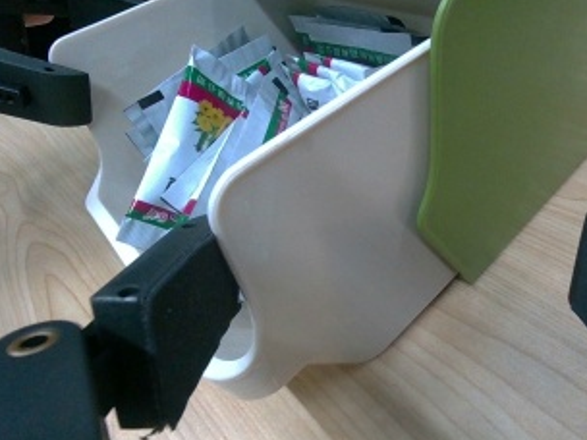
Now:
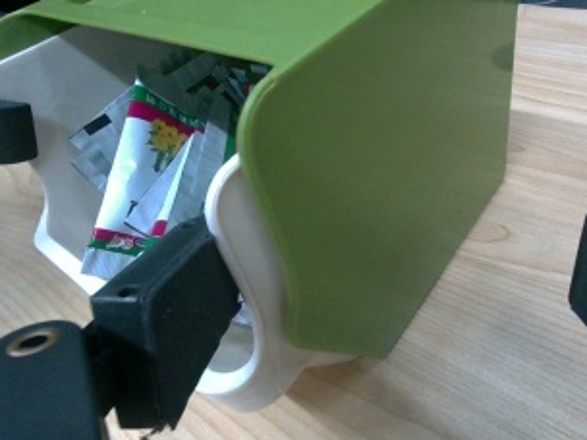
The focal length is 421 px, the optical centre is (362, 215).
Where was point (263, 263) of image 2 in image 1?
[412, 151]
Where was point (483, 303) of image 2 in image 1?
[568, 250]
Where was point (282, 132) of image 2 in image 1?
[463, 28]
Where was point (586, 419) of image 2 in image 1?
out of view
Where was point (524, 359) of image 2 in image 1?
out of view
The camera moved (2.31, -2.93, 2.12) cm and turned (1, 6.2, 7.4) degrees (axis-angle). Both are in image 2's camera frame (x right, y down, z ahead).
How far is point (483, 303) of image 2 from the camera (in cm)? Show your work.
Same point in image 1: (568, 250)
Lens distortion: small
Without the rotation = (568, 250) rotated by (-1, -6.2, -7.4) degrees = (518, 233)
Shift in y = 233 − 303 = -70 px
Pixels from centre = 233 − 215 = 18 px
Depth = (focal length × move down − pixels from centre × move ahead) / shift = (421 × (-2.93) − 18 × 2.12) / (-70) = (-1233.53 − 38.16) / (-70) = -1271.69 / (-70) = 18.2 cm
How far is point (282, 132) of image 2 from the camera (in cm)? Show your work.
Same point in image 1: (463, 28)
Lens distortion: small
Without the rotation = (463, 28) rotated by (-1, -6.2, -7.4) degrees = (392, 31)
Shift in x = 392 − 282 = 110 px
Pixels from centre = 392 − 362 = 30 px
Depth = (focal length × move right − pixels from centre × move ahead) / shift = (421 × 2.31 − 30 × 2.12) / 110 = (972.51 − 63.6) / 110 = 908.91 / 110 = 8.3 cm
